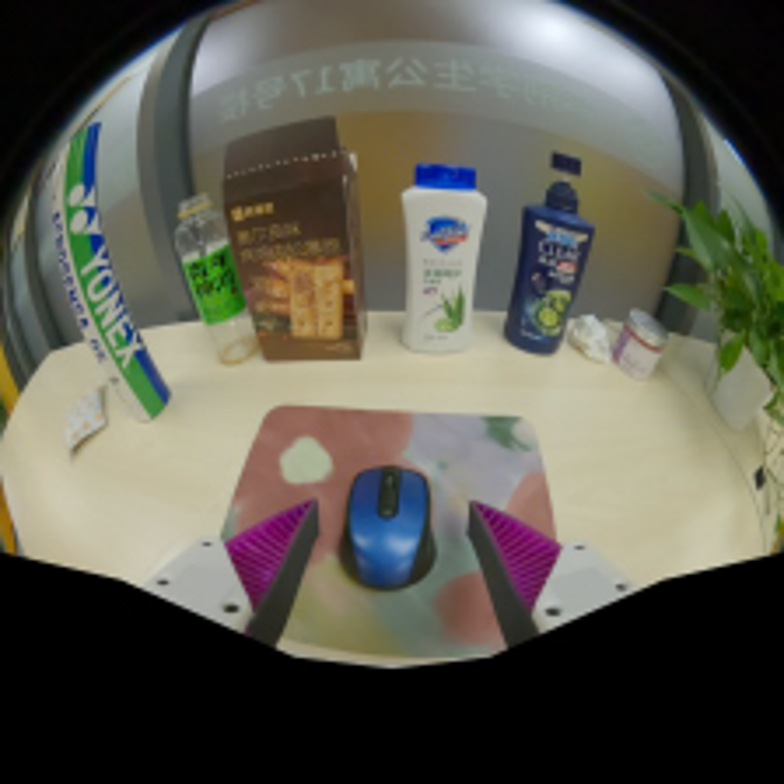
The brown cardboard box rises 0.239 m from the work surface.
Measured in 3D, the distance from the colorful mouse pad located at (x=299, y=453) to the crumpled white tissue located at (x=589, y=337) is 0.363 m.
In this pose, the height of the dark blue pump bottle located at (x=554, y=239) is 0.195 m.
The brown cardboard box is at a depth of 0.207 m.
